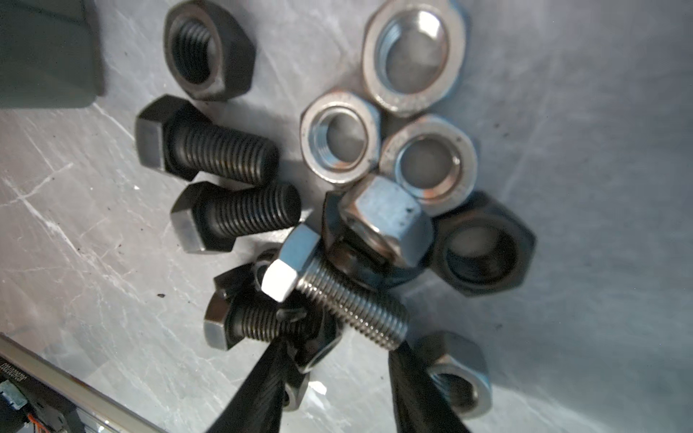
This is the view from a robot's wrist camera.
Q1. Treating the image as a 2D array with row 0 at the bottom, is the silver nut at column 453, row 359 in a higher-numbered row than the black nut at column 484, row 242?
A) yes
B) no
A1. B

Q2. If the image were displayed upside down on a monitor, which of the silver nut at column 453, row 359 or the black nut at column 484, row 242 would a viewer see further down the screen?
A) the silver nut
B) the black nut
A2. B

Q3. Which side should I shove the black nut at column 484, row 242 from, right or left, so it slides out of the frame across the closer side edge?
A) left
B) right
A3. A

